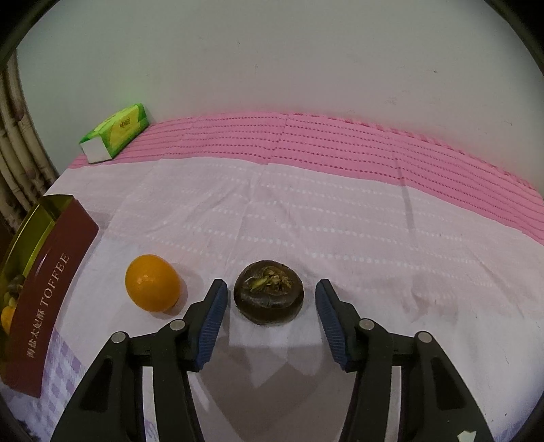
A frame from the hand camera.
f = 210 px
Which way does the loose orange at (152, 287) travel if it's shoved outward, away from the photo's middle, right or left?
Left.
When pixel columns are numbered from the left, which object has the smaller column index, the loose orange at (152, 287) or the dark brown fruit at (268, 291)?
The loose orange.
